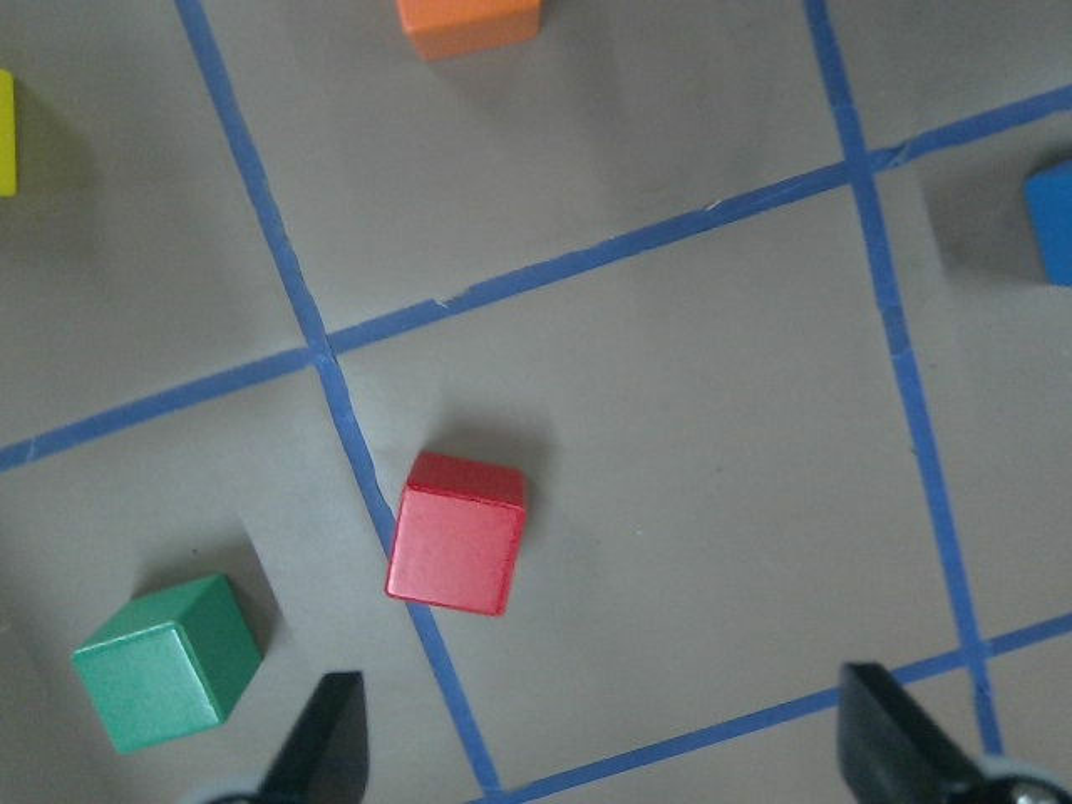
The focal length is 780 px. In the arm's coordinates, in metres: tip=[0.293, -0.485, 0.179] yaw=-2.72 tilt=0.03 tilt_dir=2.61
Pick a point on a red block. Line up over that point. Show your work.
Red block: at (463, 506)
Going straight down, the gripper lands at: (559, 471)
Offset right in the image ≈ -0.040 m
Offset up in the image ≈ -0.002 m
Image right, in the arm's axes = (cos(yaw), sin(yaw)) = (cos(-2.72), sin(-2.72)) = (-0.912, -0.409)
Image up, in the arm's axes = (-sin(yaw), cos(yaw)) = (0.409, -0.912)
Move = offset right * image right + offset up * image up = -0.040 * (-0.912, -0.409) + (-0.002) * (0.409, -0.912) = (0.036, 0.018) m
New position = tip + move = (0.293, -0.485) + (0.036, 0.018) = (0.329, -0.467) m
Distance to move = sqrt(0.036^2 + 0.018^2) = 0.040 m
Lined up before moving (within 0.02 m)? 0.040 >= 0.02, so no
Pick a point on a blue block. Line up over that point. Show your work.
Blue block: at (1047, 191)
Going straight down, the gripper lands at: (559, 471)
Offset right in the image ≈ 0.204 m
Offset up in the image ≈ 0.117 m
Image right, in the arm's axes = (cos(yaw), sin(yaw)) = (cos(-2.72), sin(-2.72)) = (-0.912, -0.409)
Image up, in the arm's axes = (-sin(yaw), cos(yaw)) = (0.409, -0.912)
Move = offset right * image right + offset up * image up = 0.204 * (-0.912, -0.409) + 0.117 * (0.409, -0.912) = (-0.138, -0.190) m
New position = tip + move = (0.293, -0.485) + (-0.138, -0.190) = (0.155, -0.675) m
Distance to move = sqrt((-0.138)^2 + (-0.190)^2) = 0.235 m
Lined up before moving (within 0.02 m)? 0.235 >= 0.02, so no
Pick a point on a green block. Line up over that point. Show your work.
Green block: at (164, 669)
Going straight down, the gripper lands at: (559, 471)
Offset right in the image ≈ -0.162 m
Offset up in the image ≈ -0.065 m
Image right, in the arm's axes = (cos(yaw), sin(yaw)) = (cos(-2.72), sin(-2.72)) = (-0.912, -0.409)
Image up, in the arm's axes = (-sin(yaw), cos(yaw)) = (0.409, -0.912)
Move = offset right * image right + offset up * image up = -0.162 * (-0.912, -0.409) + (-0.065) * (0.409, -0.912) = (0.121, 0.126) m
New position = tip + move = (0.293, -0.485) + (0.121, 0.126) = (0.414, -0.359) m
Distance to move = sqrt(0.121^2 + 0.126^2) = 0.175 m
Lined up before moving (within 0.02 m)? 0.175 >= 0.02, so no
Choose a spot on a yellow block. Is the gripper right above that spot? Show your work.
Yellow block: at (9, 183)
Going straight down, the gripper lands at: (559, 471)
Offset right in the image ≈ -0.222 m
Offset up in the image ≈ 0.130 m
Image right, in the arm's axes = (cos(yaw), sin(yaw)) = (cos(-2.72), sin(-2.72)) = (-0.912, -0.409)
Image up, in the arm's axes = (-sin(yaw), cos(yaw)) = (0.409, -0.912)
Move = offset right * image right + offset up * image up = -0.222 * (-0.912, -0.409) + 0.130 * (0.409, -0.912) = (0.256, -0.028) m
New position = tip + move = (0.293, -0.485) + (0.256, -0.028) = (0.549, -0.513) m
Distance to move = sqrt(0.256^2 + (-0.028)^2) = 0.258 m
Lined up (within 0.02 m)? 0.258 >= 0.02, so no
